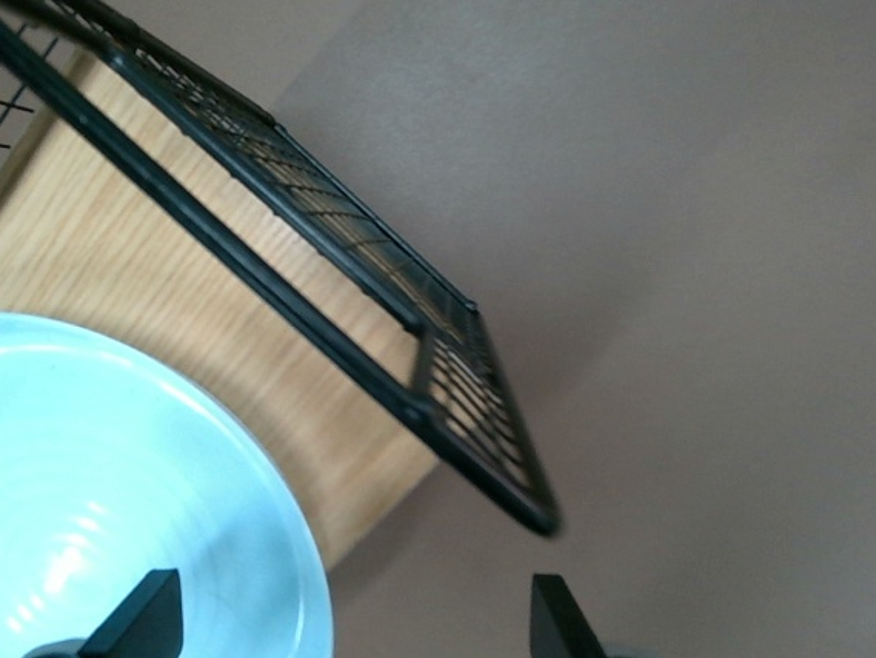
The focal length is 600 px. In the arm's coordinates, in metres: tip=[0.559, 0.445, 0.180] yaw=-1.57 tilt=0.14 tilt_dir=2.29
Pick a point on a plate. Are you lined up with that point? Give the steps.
Plate: at (70, 469)
Where the gripper would land: (413, 408)
Error right in the picture ≈ -0.094 m
Error up in the picture ≈ 0.026 m (as if seen from straight overhead; perspective puts the point's pixel below the landing spot)
Picture right, in the arm's axes = (cos(yaw), sin(yaw)) = (cos(-1.57), sin(-1.57)) = (0.001, -1.000)
Picture up, in the arm's axes = (-sin(yaw), cos(yaw)) = (1.000, 0.001)
Move = error right * picture right + error up * picture up = -0.094 * (0.001, -1.000) + 0.026 * (1.000, 0.001) = (0.026, 0.094) m
Goal = tip + move = (0.559, 0.445) + (0.026, 0.094) = (0.585, 0.539) m
Length of the move = sqrt(0.026^2 + 0.094^2) = 0.098 m
Lined up (within 0.02 m)? 0.098 >= 0.02, so no
